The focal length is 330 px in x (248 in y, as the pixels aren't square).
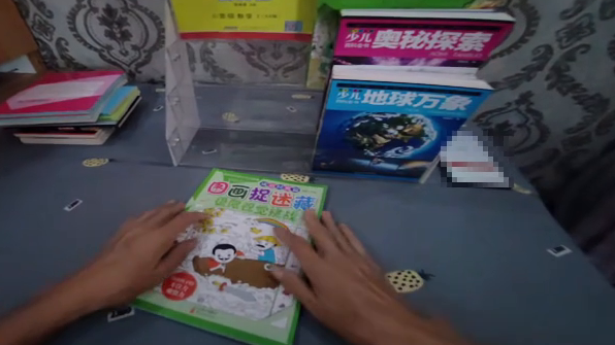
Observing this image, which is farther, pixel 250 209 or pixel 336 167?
pixel 336 167

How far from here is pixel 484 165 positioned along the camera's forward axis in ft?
1.745

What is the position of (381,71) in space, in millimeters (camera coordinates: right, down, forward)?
(75, -141, 347)

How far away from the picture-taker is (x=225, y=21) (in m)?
0.375

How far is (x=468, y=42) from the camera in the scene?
0.329 meters

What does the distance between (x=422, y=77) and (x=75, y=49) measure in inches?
29.01

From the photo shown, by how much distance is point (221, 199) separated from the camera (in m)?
0.416

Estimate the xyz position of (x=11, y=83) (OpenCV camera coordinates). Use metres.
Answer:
(-0.629, -0.246, 0.558)

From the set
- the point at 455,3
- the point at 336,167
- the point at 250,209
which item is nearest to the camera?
the point at 455,3

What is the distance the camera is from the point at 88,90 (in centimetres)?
49.4

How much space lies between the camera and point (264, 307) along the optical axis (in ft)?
1.060

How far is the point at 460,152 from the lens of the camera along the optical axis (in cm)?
58.1

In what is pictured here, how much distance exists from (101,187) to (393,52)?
17.10 inches

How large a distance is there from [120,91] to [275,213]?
0.438 metres

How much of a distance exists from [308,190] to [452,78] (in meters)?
0.236

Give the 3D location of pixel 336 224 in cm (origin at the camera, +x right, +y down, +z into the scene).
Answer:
(2.9, 7.7, 40.9)

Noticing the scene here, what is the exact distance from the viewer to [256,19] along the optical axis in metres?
0.375

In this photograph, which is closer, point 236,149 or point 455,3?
point 455,3

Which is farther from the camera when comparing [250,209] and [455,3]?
[250,209]

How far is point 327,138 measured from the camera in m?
0.415

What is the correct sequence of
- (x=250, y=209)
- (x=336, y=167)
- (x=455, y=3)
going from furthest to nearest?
(x=336, y=167) > (x=250, y=209) > (x=455, y=3)

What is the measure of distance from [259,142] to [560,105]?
693 mm

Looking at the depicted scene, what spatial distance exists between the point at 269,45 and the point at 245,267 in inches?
21.67
